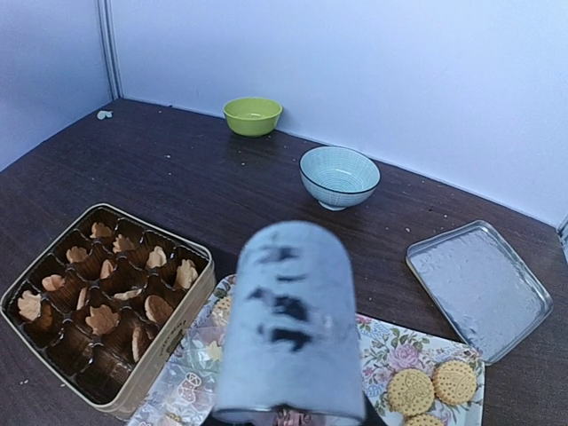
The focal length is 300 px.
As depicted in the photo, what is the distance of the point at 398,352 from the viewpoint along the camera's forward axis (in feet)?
0.875

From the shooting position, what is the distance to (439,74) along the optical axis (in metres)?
0.424

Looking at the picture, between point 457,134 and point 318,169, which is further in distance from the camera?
point 457,134

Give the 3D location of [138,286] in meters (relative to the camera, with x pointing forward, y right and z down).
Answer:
(0.269, -0.150, 0.075)

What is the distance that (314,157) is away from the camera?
430 millimetres

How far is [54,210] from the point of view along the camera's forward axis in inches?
14.79

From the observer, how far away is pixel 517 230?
1.384 ft

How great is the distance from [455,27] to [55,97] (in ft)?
2.862

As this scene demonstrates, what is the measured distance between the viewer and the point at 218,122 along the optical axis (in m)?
0.603

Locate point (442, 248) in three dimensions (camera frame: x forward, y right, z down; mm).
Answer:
(377, 212, 51)

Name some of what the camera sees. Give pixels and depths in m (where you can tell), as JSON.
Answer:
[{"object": "tin", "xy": [102, 303], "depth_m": 0.241}, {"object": "pale blue bowl", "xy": [339, 176], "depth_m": 0.444}, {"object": "floral tray", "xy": [404, 351], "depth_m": 0.268}, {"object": "shallow metal tray", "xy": [479, 284], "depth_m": 0.334}, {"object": "green bowl", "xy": [253, 116]}]

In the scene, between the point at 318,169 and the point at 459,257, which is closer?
the point at 459,257

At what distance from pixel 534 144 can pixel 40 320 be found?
0.747m

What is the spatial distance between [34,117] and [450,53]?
88.9 cm

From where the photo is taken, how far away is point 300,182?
0.469 metres

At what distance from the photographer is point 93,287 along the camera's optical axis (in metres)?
0.237

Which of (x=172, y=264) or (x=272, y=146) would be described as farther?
(x=272, y=146)

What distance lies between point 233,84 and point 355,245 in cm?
42.9
